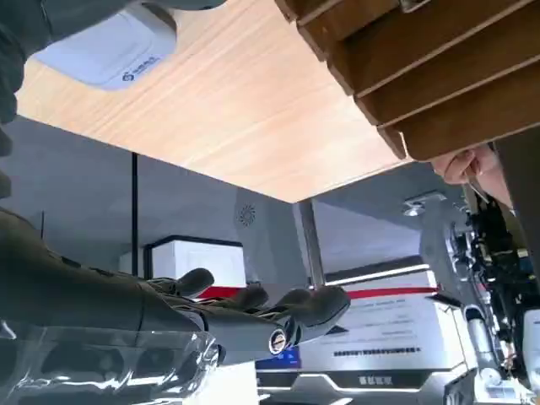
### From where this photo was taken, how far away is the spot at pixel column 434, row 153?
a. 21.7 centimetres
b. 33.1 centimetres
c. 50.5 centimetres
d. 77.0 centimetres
a

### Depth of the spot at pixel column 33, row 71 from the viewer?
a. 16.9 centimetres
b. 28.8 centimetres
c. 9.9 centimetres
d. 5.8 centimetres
b

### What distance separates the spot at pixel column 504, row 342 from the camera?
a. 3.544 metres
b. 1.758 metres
b

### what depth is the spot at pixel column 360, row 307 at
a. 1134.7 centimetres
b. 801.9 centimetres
b

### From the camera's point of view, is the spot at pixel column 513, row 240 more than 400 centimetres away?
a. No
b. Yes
a

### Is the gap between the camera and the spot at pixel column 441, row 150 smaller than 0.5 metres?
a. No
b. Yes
b

